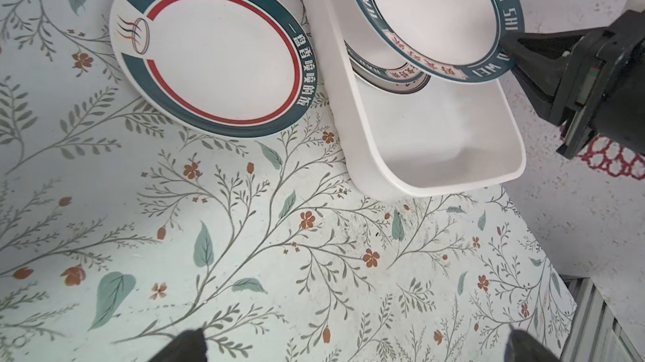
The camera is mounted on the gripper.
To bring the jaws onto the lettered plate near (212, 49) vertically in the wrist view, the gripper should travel forty-four millimetres up.
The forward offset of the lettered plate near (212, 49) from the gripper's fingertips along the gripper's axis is two hundred fifty-five millimetres.
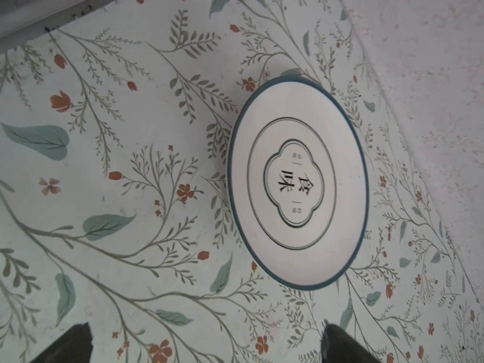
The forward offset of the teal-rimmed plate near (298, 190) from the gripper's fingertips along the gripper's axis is one hundred forty-one millimetres.
